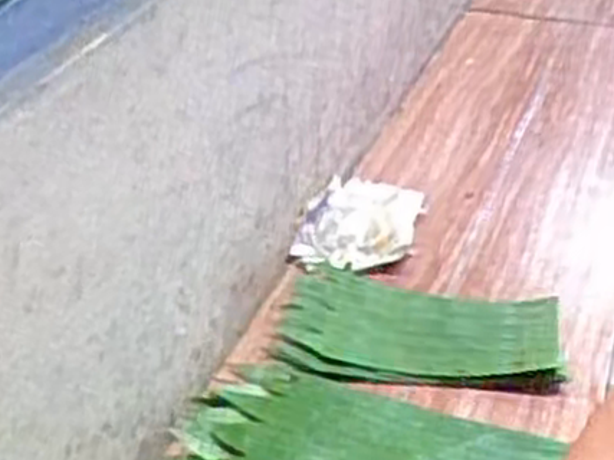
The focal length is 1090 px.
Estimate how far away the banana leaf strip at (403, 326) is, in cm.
94.2
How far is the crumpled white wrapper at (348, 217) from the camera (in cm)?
109.3
